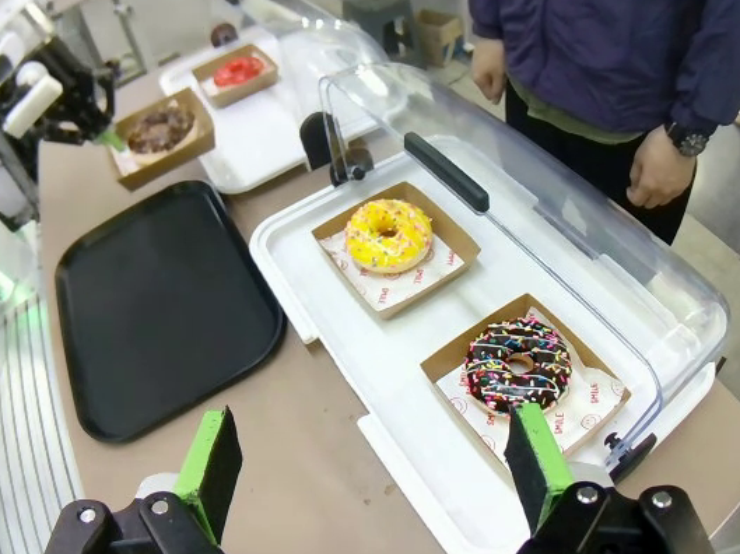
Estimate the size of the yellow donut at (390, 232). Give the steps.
True size ≈ 9.2 cm
Edges: (346, 237), (431, 237)
Size in pixels = 431 - 346 = 85 px
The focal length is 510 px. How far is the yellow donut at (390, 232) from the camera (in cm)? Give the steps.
Distance = focal length · true size / size in pixels = 510 · 9.2 / 85 = 55.2 cm
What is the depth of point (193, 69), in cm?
85.5
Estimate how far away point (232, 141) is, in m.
0.731
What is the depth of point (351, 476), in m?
0.413
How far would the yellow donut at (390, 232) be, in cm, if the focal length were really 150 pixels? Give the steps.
Distance = focal length · true size / size in pixels = 150 · 9.2 / 85 = 16.2 cm
